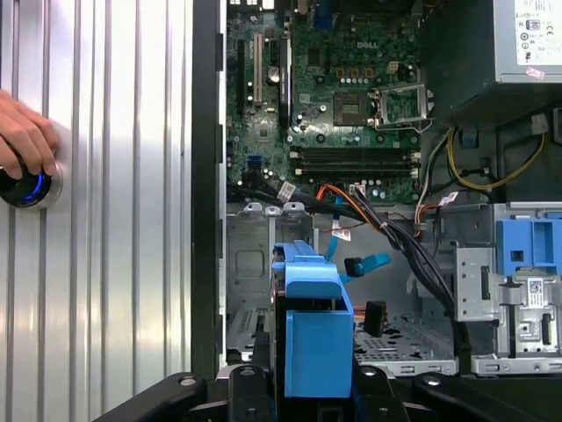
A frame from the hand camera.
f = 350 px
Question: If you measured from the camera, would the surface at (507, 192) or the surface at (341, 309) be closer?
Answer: surface at (341, 309)

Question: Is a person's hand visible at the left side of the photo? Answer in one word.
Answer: Yes

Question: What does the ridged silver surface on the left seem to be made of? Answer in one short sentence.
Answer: It seems to be made of metal, possibly aluminium.

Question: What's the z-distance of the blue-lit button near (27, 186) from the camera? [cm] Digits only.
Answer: 40.6

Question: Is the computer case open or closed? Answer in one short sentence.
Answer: The computer case is open, with its insides exposed.

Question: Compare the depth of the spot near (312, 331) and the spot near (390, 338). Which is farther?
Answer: spot near (390, 338)

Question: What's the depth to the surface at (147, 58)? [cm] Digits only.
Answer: 45.6

